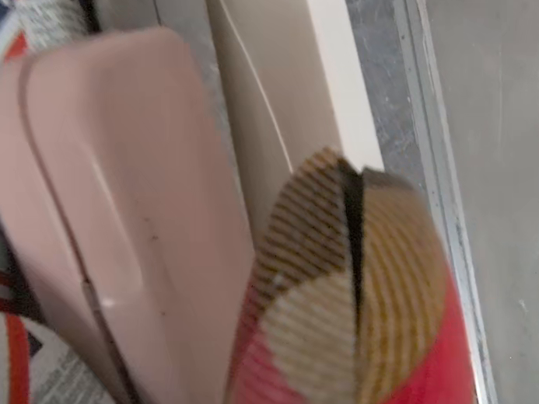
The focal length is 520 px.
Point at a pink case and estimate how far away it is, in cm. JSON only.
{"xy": [96, 147], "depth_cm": 10.9}
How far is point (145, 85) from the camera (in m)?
0.120
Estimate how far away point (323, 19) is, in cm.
14.6
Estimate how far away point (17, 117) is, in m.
0.106
